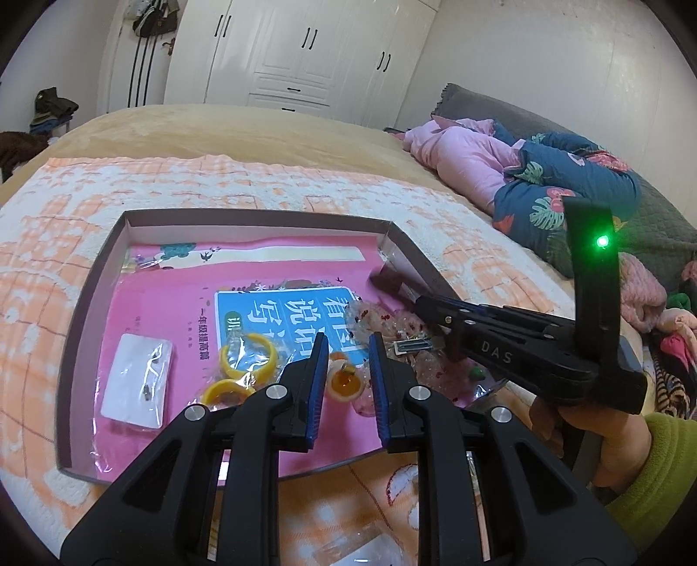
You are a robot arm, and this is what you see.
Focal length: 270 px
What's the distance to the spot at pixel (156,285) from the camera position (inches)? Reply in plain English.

Depth: 7.1in.

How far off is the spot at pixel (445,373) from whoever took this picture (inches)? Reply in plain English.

Depth: 7.0in.

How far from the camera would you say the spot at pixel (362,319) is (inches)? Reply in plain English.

Looks like 8.3in.

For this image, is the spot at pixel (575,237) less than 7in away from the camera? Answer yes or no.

Yes

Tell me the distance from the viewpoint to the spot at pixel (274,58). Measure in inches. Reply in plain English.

About 67.1in.

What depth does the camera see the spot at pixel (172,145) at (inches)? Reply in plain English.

It's about 17.6in away.

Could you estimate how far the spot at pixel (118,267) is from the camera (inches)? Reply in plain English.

Close to 6.7in.

